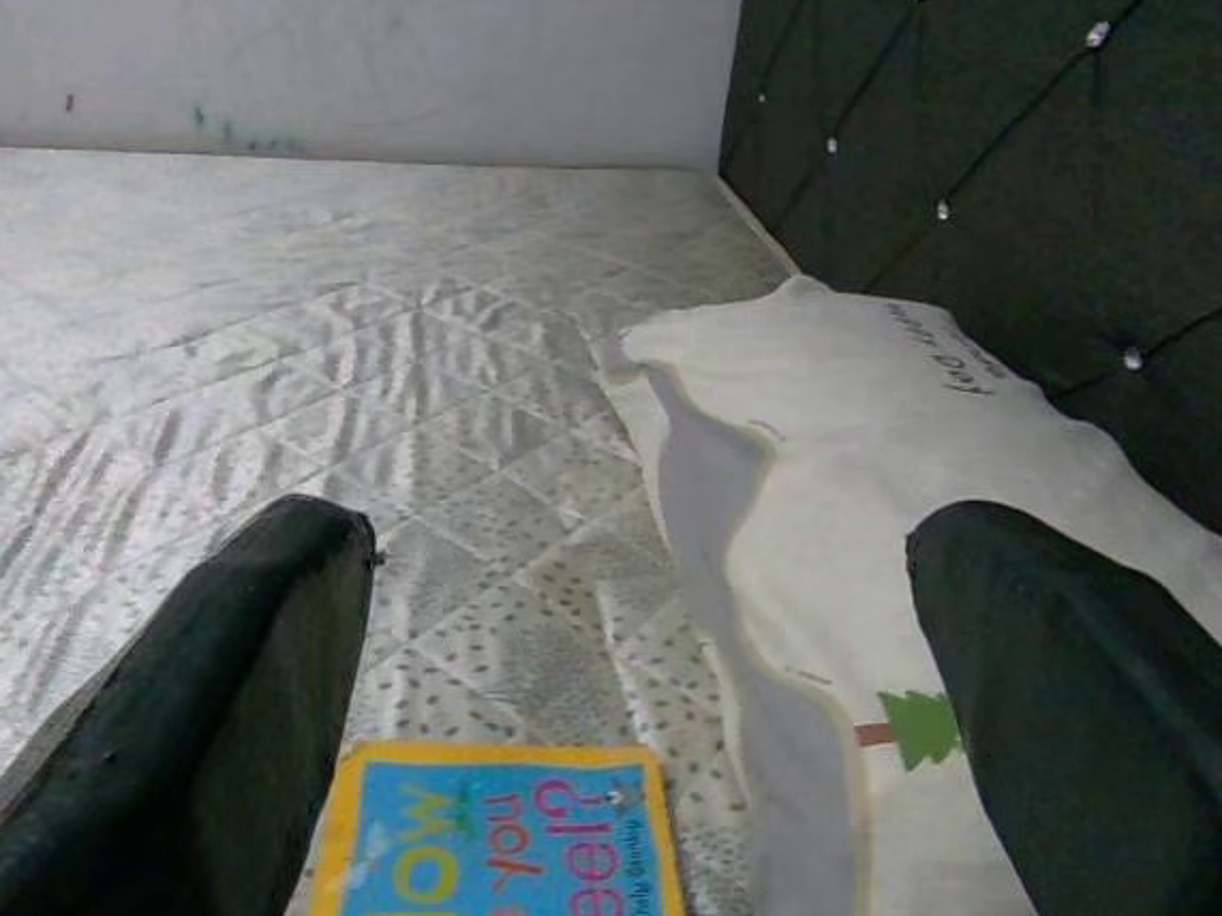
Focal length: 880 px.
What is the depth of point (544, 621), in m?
0.622
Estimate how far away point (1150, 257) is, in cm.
61.6
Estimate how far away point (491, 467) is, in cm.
76.7
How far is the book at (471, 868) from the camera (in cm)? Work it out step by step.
Actual size ≈ 18.9 cm
Edges: (317, 868), (675, 868)
Apparent size = 675 - 317 = 358 px
Distance = focal length · actual size / apparent size = 880 · 18.9 / 358 = 46.5 cm
